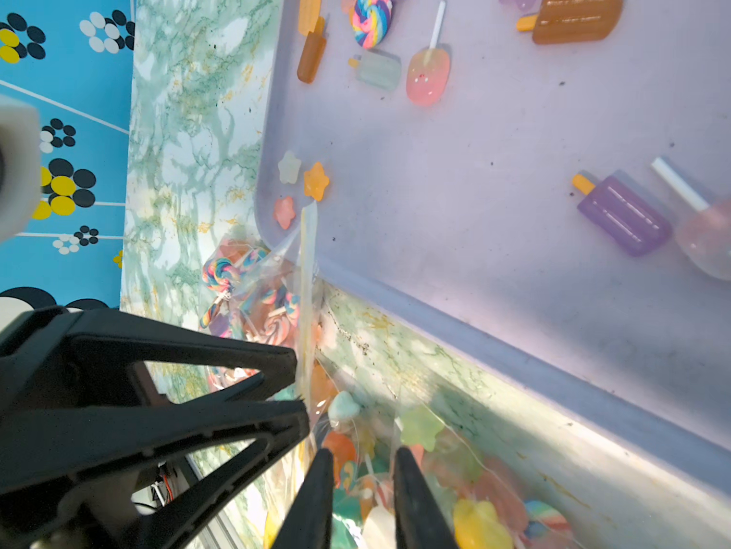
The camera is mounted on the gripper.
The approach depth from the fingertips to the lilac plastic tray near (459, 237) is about 8.3 cm.
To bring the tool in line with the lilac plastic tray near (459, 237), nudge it right.
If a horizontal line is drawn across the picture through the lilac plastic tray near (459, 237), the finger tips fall below it.
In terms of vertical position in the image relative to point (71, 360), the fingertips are further down.
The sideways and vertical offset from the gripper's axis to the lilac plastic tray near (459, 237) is 4.9 cm to the right and 3.8 cm up.
